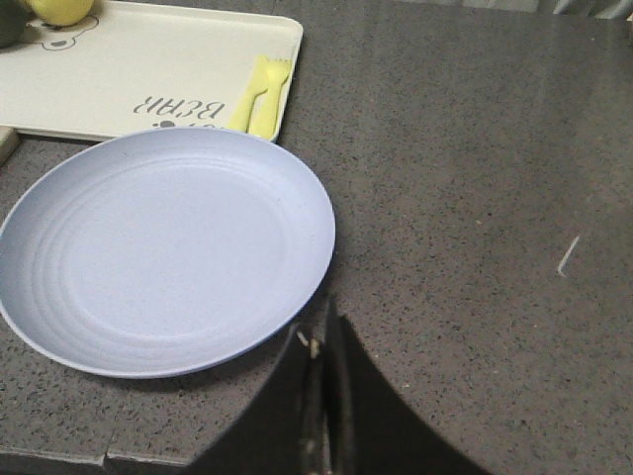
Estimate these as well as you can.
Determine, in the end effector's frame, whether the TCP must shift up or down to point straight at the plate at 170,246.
You'd move down.
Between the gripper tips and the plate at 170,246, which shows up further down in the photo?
In the photo, the gripper tips appear further down.
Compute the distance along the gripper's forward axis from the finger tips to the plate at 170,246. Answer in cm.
Roughly 23.7 cm.
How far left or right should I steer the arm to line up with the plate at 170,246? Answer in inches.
4.4 in to the left, more or less.
